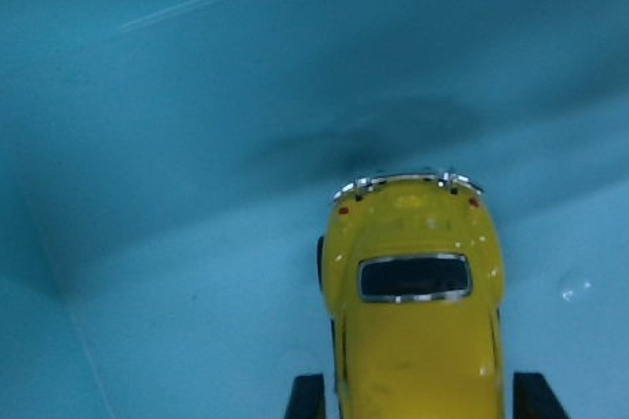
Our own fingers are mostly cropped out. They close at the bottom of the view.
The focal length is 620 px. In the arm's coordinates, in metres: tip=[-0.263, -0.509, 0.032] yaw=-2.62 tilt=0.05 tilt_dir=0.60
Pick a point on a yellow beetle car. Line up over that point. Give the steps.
Yellow beetle car: at (416, 332)
Where the gripper would land: (419, 413)
Gap right in the image ≈ 0.000 m
Gap up in the image ≈ 0.028 m
Image right, in the arm's axes = (cos(yaw), sin(yaw)) = (cos(-2.62), sin(-2.62)) = (-0.867, -0.498)
Image up, in the arm's axes = (-sin(yaw), cos(yaw)) = (0.498, -0.867)
Move = gap right × image right + gap up × image up = 0.000 × (-0.867, -0.498) + 0.028 × (0.498, -0.867) = (0.014, -0.024) m
Goal = tip + move = (-0.263, -0.509) + (0.014, -0.024) = (-0.249, -0.533) m
Distance to move = √(0.014² + (-0.024)²) = 0.028 m
Lined up before the move (within 0.02 m)? 0.028 ≥ 0.02, so no
